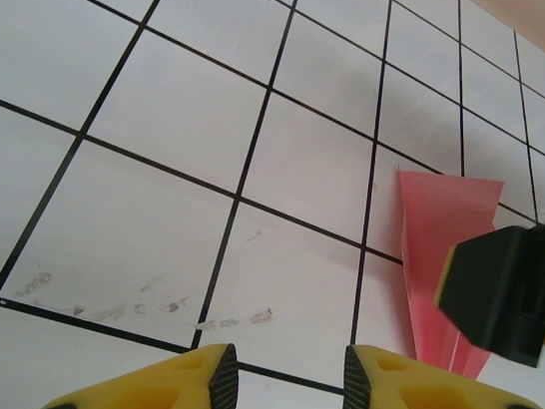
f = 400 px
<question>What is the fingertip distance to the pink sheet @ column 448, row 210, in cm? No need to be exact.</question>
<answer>28 cm</answer>
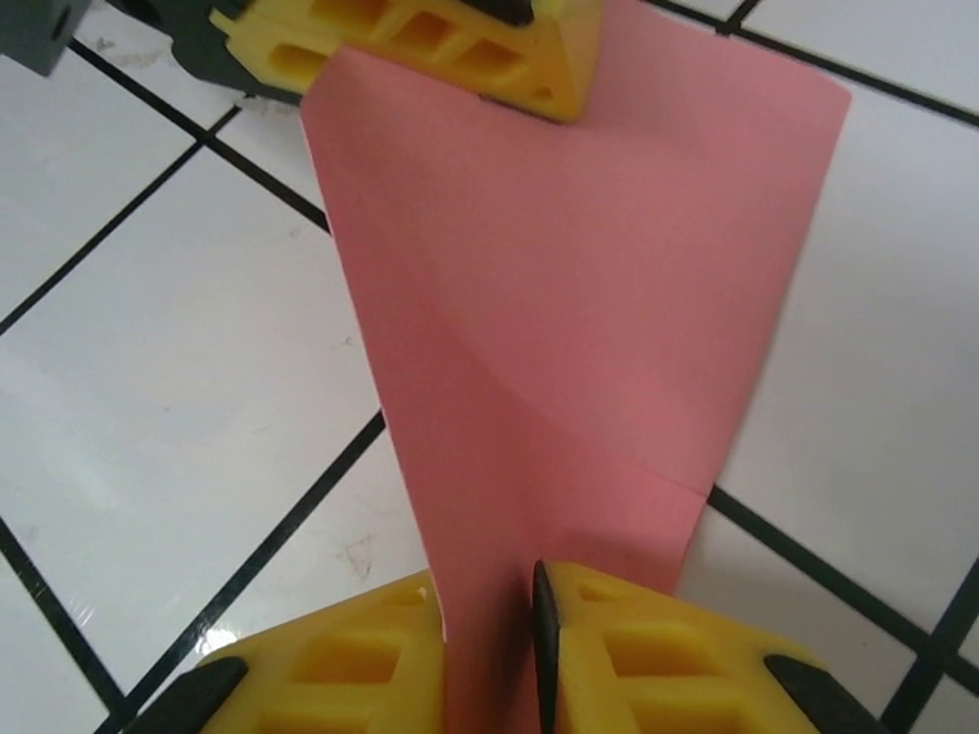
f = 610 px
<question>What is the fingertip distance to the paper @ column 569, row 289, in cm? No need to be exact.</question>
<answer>6 cm</answer>
